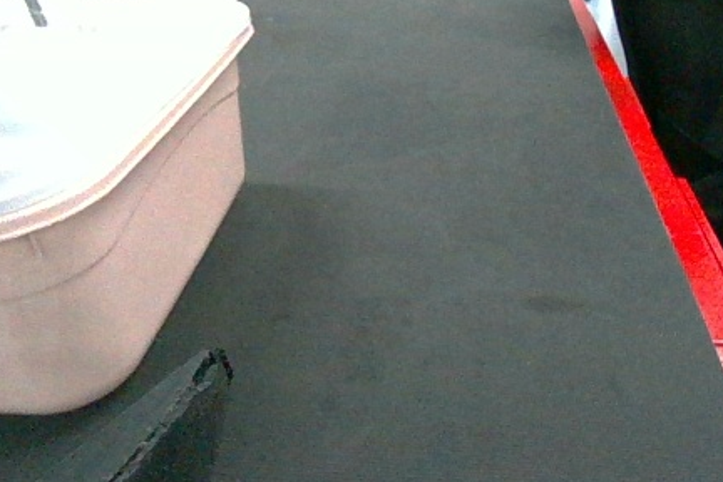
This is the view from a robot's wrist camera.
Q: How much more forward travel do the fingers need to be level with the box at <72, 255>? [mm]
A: 176 mm
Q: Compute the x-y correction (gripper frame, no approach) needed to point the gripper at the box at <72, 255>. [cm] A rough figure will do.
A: 18 cm left, 10 cm down
